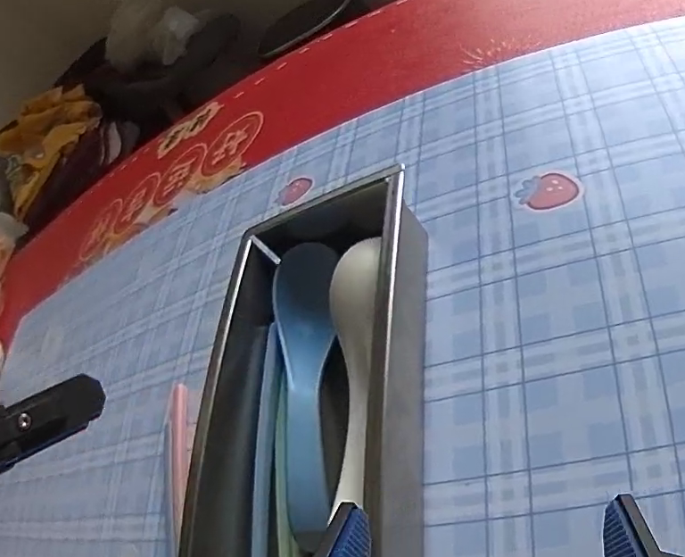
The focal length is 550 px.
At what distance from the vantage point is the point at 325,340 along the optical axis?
9.88 inches

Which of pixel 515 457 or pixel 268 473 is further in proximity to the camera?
pixel 268 473

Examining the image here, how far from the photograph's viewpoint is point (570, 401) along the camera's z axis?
0.176 metres

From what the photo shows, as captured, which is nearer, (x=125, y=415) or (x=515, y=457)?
(x=515, y=457)

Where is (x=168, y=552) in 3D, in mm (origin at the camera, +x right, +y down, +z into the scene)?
(-98, 133, 252)

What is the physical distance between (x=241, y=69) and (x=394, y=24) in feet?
2.973

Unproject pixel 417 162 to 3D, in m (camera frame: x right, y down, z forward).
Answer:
(0.040, -0.066, 0.308)

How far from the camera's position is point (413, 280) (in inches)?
9.00

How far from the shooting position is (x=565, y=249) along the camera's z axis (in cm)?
21.5

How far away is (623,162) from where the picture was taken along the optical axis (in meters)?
0.225

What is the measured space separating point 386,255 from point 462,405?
0.064 metres

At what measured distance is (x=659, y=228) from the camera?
19.4cm

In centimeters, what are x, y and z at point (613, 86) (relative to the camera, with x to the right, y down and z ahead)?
(13.7, -11.0, 26.0)

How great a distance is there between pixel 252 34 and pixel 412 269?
3.992 ft

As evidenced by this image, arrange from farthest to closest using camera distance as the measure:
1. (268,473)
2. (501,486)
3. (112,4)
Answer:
(112,4) → (268,473) → (501,486)

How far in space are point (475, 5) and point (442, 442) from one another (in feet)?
1.184

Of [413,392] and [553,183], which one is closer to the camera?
[413,392]

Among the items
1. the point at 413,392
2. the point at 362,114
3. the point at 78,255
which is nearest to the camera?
the point at 413,392

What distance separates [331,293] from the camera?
0.244m

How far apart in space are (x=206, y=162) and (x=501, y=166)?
1.049 feet

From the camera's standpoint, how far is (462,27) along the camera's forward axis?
39.2cm

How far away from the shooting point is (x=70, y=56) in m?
1.285

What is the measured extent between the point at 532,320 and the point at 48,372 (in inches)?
18.27
